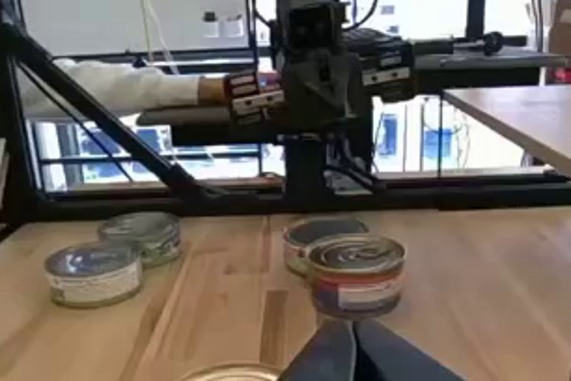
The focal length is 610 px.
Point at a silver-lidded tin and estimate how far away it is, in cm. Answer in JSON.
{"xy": [96, 273], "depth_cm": 53.1}
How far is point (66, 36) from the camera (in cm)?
271.9
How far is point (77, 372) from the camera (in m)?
0.43
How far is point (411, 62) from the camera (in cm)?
57.3
